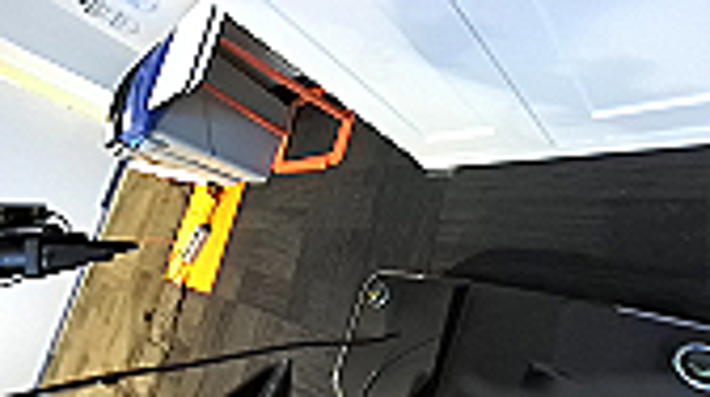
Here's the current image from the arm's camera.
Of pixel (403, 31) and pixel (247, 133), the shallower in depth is pixel (403, 31).
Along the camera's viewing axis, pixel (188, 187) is 238 centimetres out.
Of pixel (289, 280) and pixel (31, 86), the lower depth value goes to pixel (289, 280).
